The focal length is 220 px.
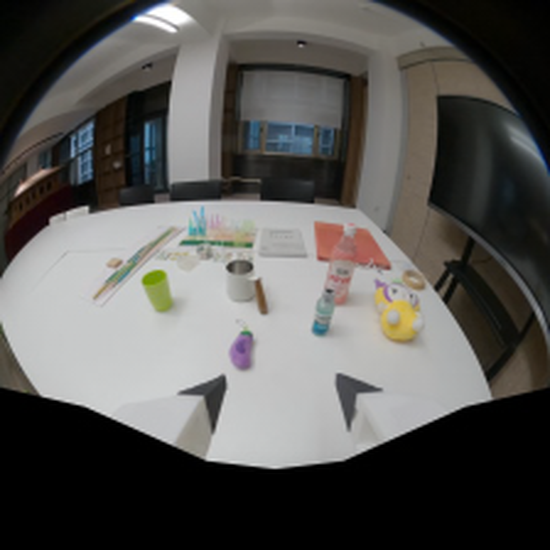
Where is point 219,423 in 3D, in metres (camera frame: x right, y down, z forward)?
(-0.094, 0.251, 0.294)

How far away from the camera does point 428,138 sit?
5.036ft

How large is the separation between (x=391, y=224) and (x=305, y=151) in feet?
9.000

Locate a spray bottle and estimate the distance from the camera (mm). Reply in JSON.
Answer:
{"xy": [340, 268], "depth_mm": 502}

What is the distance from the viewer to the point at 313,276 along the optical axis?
0.681 metres

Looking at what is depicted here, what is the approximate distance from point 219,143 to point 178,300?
3.087 meters

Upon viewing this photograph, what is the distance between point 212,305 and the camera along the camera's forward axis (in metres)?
0.541

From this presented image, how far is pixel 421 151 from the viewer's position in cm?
175.9

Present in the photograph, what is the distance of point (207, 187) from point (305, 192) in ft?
2.782

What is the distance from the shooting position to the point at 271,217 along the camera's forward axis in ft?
3.701

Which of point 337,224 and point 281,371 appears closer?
point 281,371

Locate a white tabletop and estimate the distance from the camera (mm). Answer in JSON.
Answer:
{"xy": [111, 357], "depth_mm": 360}

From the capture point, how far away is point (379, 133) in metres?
2.241

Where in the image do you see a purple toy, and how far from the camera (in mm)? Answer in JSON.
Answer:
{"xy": [241, 349], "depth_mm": 410}

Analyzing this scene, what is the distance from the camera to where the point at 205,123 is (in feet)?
7.048

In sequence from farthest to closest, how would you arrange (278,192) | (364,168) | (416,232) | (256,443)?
(364,168), (416,232), (278,192), (256,443)

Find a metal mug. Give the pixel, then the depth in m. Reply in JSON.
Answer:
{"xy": [241, 281], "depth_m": 0.523}

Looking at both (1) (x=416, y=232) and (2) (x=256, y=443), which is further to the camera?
(1) (x=416, y=232)

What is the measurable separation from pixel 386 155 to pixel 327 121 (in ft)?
7.766

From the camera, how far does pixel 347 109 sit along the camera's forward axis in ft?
10.870

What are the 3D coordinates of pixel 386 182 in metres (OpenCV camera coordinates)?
(1.560, -1.311, 2.501)
